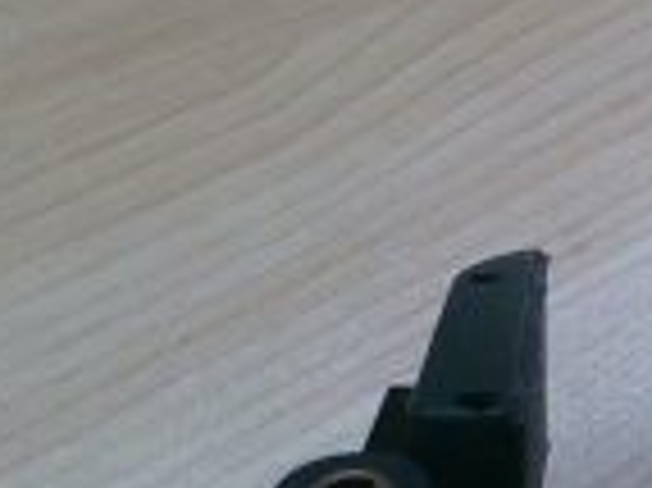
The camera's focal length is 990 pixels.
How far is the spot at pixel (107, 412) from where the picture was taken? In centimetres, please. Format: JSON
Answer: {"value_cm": 16.8}
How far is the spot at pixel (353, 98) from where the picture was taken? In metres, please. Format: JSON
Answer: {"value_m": 0.194}
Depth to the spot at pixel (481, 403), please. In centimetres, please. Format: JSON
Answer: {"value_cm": 7.7}
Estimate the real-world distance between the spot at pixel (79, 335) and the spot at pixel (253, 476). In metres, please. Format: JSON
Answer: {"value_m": 0.042}
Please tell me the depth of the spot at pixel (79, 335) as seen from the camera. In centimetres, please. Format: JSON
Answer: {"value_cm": 17.8}
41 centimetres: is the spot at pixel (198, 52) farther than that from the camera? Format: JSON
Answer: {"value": false}
